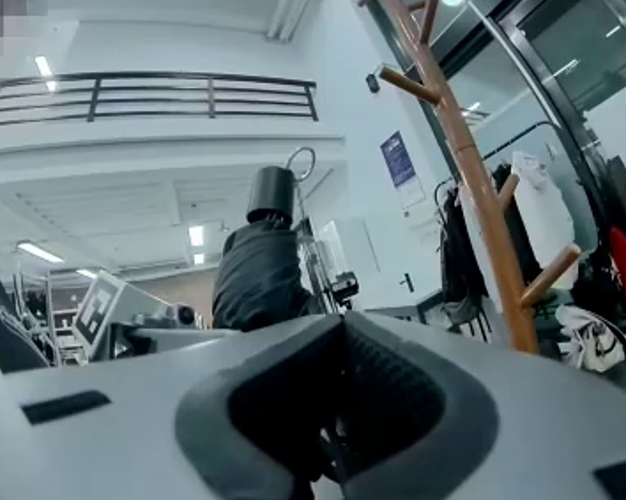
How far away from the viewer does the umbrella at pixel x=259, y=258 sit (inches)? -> 7.5 inches
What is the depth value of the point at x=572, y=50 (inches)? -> 34.0 inches
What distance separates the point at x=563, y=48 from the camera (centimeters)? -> 90.3 centimeters
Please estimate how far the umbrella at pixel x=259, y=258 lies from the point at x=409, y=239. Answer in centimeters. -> 215.7 centimeters
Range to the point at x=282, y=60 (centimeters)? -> 296.6 centimeters
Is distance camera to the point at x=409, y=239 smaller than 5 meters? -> yes
